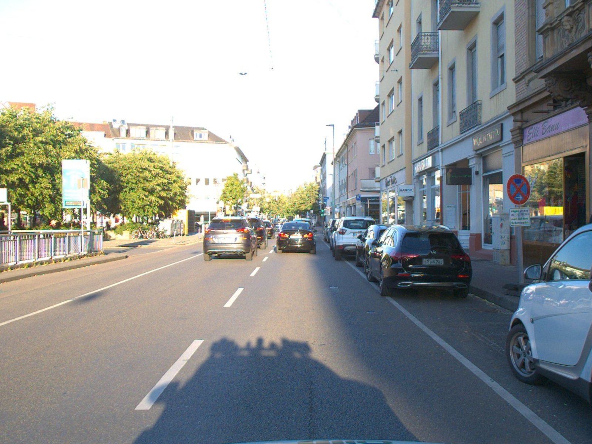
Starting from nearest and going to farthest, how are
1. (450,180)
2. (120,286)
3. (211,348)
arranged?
(211,348), (120,286), (450,180)

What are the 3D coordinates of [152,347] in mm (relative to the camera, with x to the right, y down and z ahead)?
(-1760, 1471, 7413)

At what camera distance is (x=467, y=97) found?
74.2ft

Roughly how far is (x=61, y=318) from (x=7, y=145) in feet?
90.0

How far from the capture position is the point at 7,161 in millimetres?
33552

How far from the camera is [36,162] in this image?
34.9 m

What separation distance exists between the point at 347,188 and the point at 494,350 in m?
71.0

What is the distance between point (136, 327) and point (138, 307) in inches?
80.9

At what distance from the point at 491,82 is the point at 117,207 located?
114 ft

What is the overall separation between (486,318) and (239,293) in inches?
209

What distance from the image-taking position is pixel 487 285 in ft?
42.9

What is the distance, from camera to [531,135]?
53.3 ft

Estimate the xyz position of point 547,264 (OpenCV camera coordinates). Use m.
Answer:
(2.31, 0.37, 5.41)

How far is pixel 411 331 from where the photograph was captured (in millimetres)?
8594

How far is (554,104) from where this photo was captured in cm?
1427

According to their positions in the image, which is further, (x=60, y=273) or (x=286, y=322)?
(x=60, y=273)

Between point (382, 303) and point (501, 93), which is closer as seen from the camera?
point (382, 303)

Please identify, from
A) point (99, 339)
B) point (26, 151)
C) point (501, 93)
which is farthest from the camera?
point (26, 151)

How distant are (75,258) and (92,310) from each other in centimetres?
1397

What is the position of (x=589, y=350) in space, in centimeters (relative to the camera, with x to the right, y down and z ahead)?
(223, 93, 448)

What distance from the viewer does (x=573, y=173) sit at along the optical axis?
15.4 meters

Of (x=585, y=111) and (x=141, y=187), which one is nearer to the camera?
(x=585, y=111)

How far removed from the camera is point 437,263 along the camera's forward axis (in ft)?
38.6
